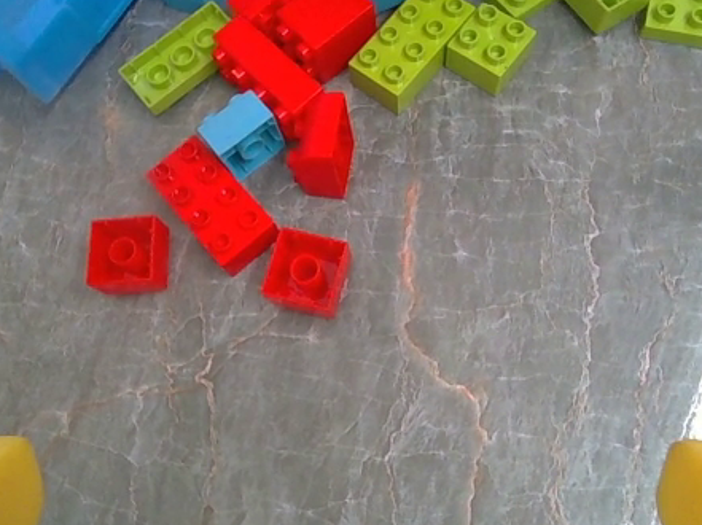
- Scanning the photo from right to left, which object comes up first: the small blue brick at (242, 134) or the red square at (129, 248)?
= the small blue brick
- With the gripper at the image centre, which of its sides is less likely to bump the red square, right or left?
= right
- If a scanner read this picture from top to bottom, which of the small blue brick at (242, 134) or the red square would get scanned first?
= the small blue brick
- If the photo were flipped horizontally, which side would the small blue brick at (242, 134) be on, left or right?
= right
